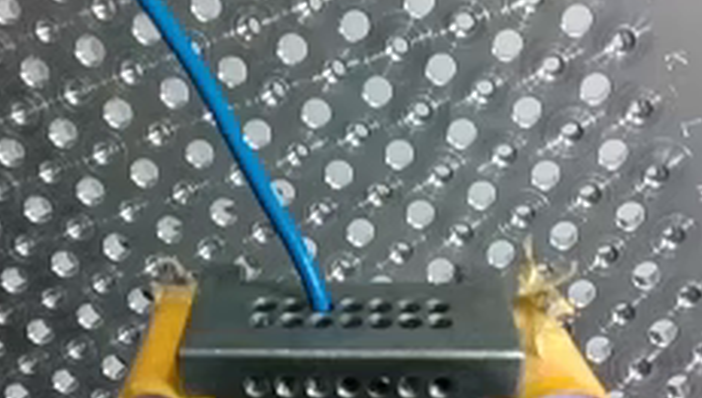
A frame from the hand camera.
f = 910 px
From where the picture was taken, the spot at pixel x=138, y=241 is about 30.1 centimetres away.
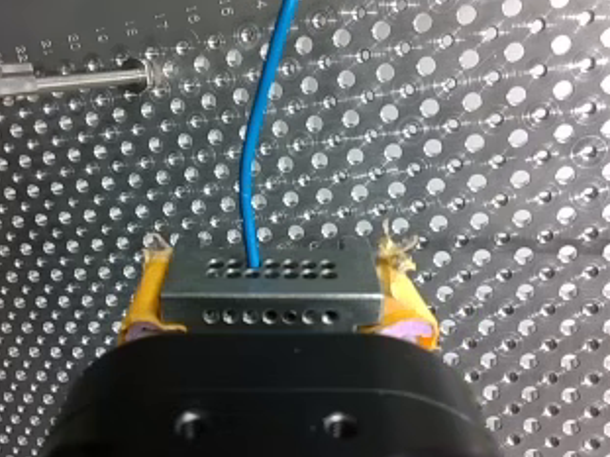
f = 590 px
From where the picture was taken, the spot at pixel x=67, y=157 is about 36.8 centimetres away.
